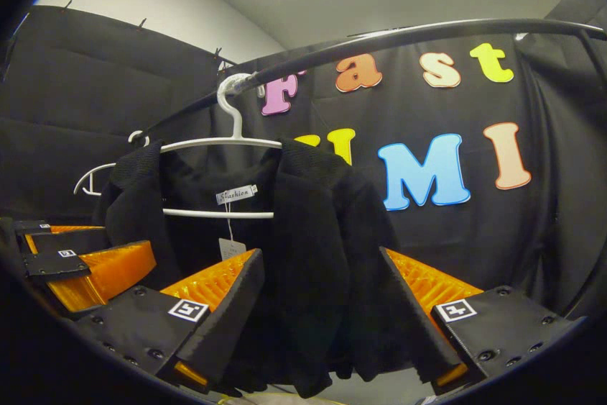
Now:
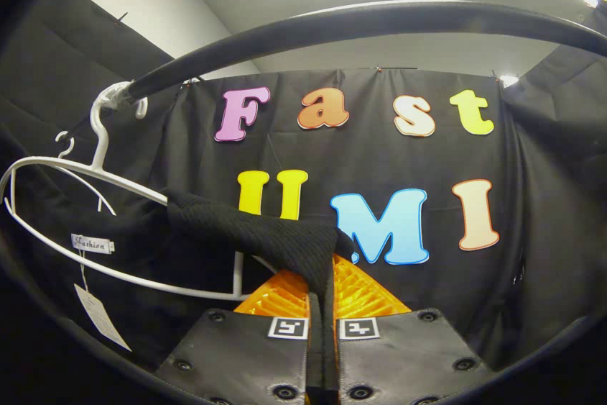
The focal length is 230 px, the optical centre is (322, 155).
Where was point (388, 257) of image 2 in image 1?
[435, 199]
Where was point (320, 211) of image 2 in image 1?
[370, 163]
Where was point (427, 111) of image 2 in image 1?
[450, 64]
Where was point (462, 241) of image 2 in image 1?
[498, 180]
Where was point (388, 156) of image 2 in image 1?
[422, 107]
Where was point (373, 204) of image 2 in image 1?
[416, 151]
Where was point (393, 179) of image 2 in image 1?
[430, 127]
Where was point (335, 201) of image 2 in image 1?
[381, 152]
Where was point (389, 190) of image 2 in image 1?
[428, 137]
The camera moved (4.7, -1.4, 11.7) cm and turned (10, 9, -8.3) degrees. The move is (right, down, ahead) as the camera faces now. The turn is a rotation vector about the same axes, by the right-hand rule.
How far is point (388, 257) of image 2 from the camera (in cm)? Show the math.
Match in image 1: (435, 199)
Lens distortion: too large to triangulate
Depth ≈ 67.8 cm
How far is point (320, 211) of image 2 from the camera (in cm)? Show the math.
Match in image 1: (370, 163)
Lens distortion: too large to triangulate
Depth ≈ 80.2 cm
